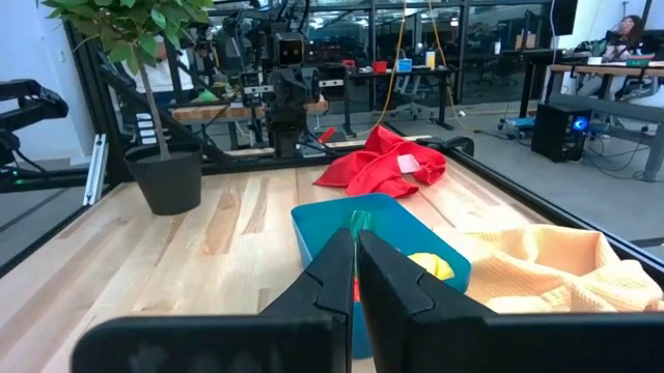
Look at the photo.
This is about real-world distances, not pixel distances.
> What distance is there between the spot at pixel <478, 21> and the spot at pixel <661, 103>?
2.38m.
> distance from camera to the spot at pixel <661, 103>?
3.06m.
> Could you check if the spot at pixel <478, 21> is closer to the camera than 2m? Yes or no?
No.
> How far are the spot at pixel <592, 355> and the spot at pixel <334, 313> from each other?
0.04m.
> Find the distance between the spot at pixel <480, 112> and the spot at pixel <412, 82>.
1.22m.
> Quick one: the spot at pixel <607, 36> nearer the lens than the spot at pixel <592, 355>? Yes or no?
No.
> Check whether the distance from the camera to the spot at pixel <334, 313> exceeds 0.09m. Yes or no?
No.
